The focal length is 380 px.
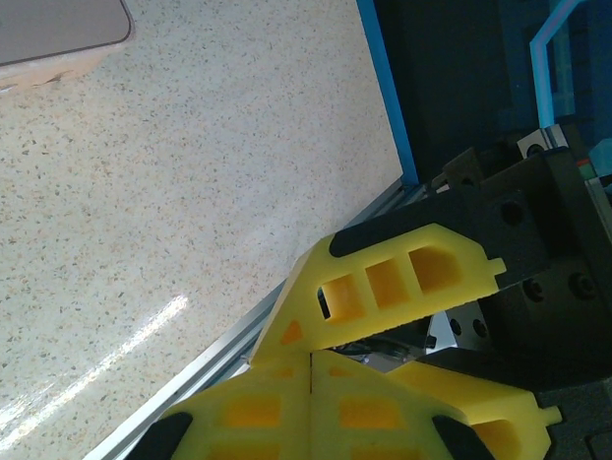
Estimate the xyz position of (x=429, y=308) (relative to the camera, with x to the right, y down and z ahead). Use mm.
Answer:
(28, 18, 87)

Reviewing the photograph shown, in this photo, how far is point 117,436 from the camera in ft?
1.071

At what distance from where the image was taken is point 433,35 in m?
0.580

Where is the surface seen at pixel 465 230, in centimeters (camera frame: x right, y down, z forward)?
(3.8, 0.0, 9.0)

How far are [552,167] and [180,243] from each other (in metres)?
0.330

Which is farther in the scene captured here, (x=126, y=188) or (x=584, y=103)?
(x=584, y=103)

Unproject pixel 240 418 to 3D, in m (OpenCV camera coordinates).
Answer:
(-0.012, 0.035, 0.071)

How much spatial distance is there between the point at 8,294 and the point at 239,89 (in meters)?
0.282

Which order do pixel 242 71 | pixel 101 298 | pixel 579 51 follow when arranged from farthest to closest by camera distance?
pixel 579 51 > pixel 242 71 > pixel 101 298

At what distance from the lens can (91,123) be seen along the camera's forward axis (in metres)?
0.308

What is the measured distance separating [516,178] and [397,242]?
0.037 meters

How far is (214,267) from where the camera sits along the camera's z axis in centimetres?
39.4

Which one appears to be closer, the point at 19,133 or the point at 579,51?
the point at 19,133

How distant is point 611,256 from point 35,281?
33.6 cm

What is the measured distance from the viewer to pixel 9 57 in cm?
20.2

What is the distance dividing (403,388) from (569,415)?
0.042 meters

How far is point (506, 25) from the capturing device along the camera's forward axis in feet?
1.691

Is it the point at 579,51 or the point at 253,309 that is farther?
the point at 579,51

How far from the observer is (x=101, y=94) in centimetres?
31.4

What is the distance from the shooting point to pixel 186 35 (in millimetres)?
367

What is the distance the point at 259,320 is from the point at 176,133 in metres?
0.220

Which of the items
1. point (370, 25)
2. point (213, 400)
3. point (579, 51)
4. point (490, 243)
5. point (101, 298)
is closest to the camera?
point (213, 400)

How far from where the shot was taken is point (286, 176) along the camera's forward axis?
1.527 feet
